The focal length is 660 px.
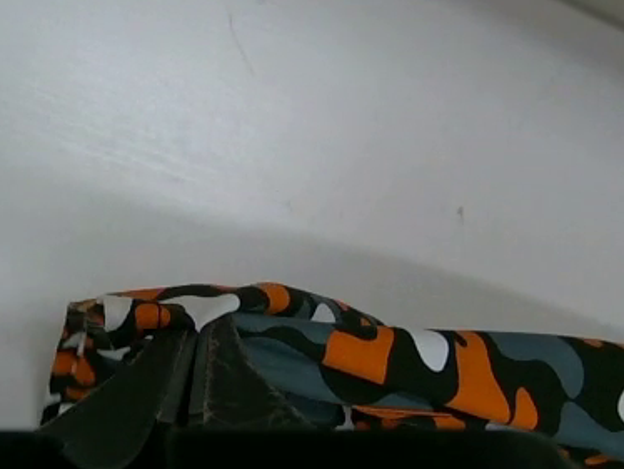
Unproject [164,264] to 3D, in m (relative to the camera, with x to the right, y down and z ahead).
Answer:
(-0.089, 0.019, 0.394)

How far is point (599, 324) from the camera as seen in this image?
50.8cm

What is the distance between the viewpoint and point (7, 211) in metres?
0.36

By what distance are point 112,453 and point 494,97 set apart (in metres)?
0.45

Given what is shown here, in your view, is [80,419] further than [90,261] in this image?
No

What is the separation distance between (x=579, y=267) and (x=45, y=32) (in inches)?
15.72

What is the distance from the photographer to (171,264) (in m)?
0.40

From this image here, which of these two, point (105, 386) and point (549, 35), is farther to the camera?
point (549, 35)

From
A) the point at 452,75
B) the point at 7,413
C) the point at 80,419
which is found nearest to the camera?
the point at 80,419

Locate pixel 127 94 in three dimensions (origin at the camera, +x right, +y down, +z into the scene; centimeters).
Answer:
(-11.0, -8.4, 38.6)

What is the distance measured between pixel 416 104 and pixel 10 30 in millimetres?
261

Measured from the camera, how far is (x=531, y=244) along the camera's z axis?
487 mm

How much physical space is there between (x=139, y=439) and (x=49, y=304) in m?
0.33

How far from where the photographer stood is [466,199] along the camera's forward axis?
1.535 ft

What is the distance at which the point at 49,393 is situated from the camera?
36.8cm

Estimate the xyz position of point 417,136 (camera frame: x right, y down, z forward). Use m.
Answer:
(0.071, -0.065, 0.454)

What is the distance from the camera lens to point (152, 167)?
39.2 centimetres

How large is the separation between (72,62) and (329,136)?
16.7cm

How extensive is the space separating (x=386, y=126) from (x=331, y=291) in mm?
116

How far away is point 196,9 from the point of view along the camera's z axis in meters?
0.40

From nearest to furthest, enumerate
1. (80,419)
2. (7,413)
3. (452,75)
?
(80,419)
(7,413)
(452,75)

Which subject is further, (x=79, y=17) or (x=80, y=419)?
(x=79, y=17)

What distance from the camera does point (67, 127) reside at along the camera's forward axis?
374 mm
